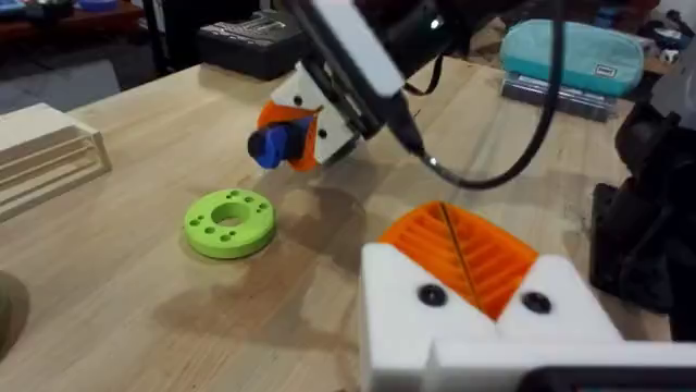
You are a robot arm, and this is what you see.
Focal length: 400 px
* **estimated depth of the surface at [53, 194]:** 0.42 m.
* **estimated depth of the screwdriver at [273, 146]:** 0.39 m.
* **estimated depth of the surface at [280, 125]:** 0.41 m.
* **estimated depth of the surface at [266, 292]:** 0.35 m.
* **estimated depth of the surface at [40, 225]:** 0.39 m.
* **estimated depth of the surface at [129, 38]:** 3.31 m.
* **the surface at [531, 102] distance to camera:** 0.75 m.
